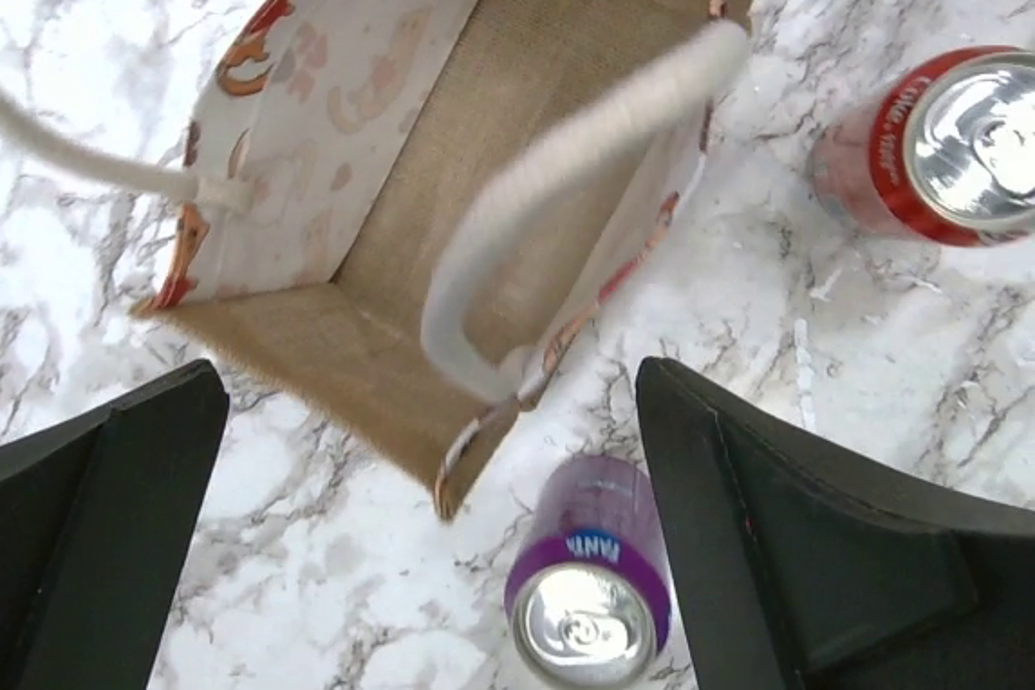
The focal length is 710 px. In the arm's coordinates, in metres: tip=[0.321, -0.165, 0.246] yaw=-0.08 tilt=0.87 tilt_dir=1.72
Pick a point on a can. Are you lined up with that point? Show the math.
Can: at (932, 159)
Where the gripper would land if lowered straight down: (457, 359)
Error right in the picture ≈ 0.131 m
Error up in the picture ≈ 0.054 m
Picture right, in the arm's axes = (cos(yaw), sin(yaw)) = (cos(-0.08), sin(-0.08)) = (0.997, -0.080)
Picture up, in the arm's axes = (-sin(yaw), cos(yaw)) = (0.080, 0.997)
Move = error right × picture right + error up × picture up = 0.131 × (0.997, -0.080) + 0.054 × (0.080, 0.997) = (0.135, 0.043) m
New position = tip + move = (0.321, -0.165) + (0.135, 0.043) = (0.456, -0.122) m
Length of the move = √(0.135² + 0.043²) = 0.142 m
Lined up (within 0.02 m)? 0.142 ≥ 0.02, so no
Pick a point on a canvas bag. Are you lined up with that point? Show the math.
Canvas bag: at (439, 150)
Where the gripper would land if lowered straight down: (457, 359)
Error right in the picture ≈ -0.064 m
Error up in the picture ≈ 0.081 m
Picture right, in the arm's axes = (cos(yaw), sin(yaw)) = (cos(-0.08), sin(-0.08)) = (0.997, -0.080)
Picture up, in the arm's axes = (-sin(yaw), cos(yaw)) = (0.080, 0.997)
Move = error right × picture right + error up × picture up = -0.064 × (0.997, -0.080) + 0.081 × (0.080, 0.997) = (-0.057, 0.086) m
New position = tip + move = (0.321, -0.165) + (-0.057, 0.086) = (0.264, -0.079) m
Length of the move = √((-0.057)² + 0.086²) = 0.103 m
Lined up (within 0.02 m)? 0.103 ≥ 0.02, so no
